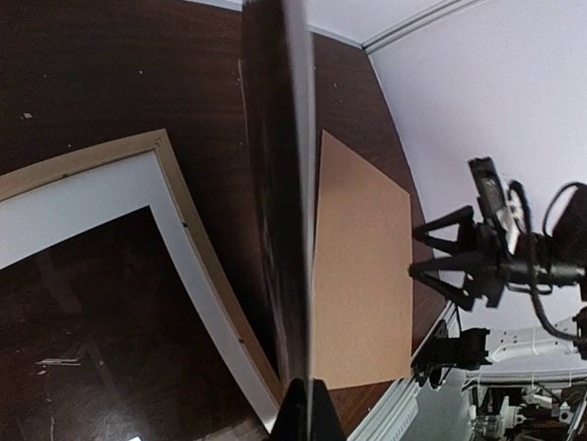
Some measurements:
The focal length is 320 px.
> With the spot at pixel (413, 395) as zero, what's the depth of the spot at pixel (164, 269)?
-0.278 m.
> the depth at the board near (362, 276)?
0.515 m.
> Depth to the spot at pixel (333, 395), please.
0.414 m.
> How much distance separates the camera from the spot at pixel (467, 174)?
0.706 m.
